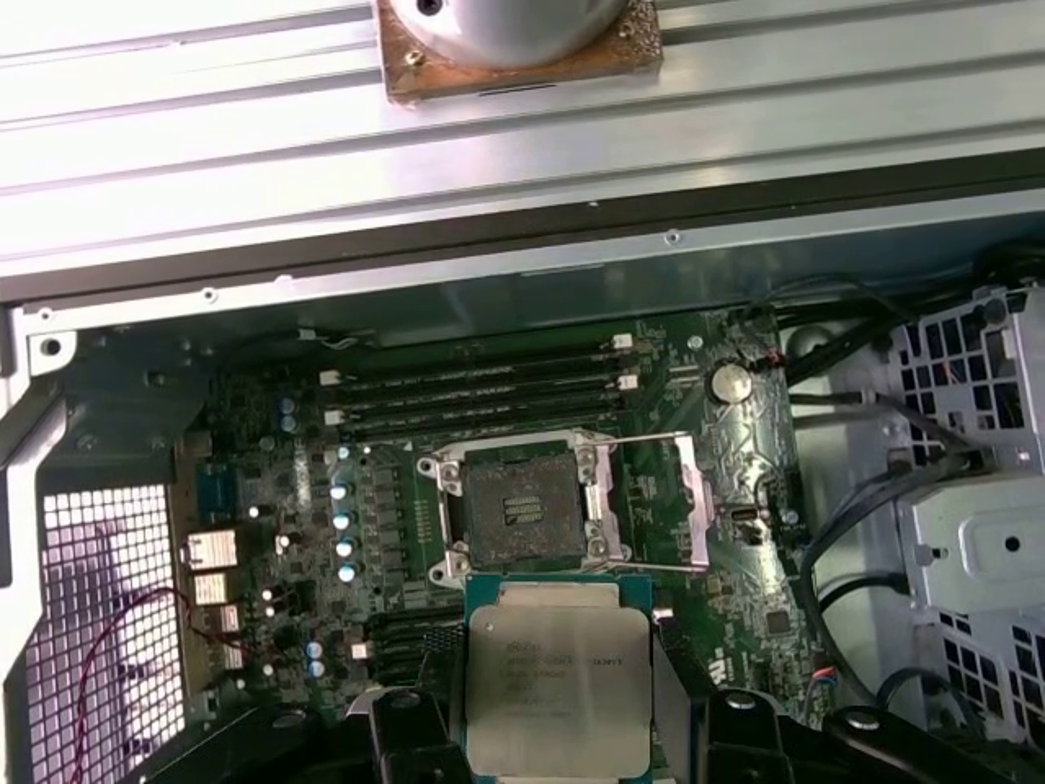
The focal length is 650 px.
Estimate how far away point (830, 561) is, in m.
0.340
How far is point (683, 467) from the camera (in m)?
0.331
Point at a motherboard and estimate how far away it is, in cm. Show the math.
Location: (371, 474)
Edge pixels: (195, 536), (800, 509)
Size in pixels = sqrt((800 - 195)^2 + (536 - 509)^2) = 606 px
Actual size ≈ 29.7 cm
Depth = focal length * actual size / size in pixels = 650 * 29.7 / 606 = 31.9 cm
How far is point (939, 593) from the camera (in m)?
0.246
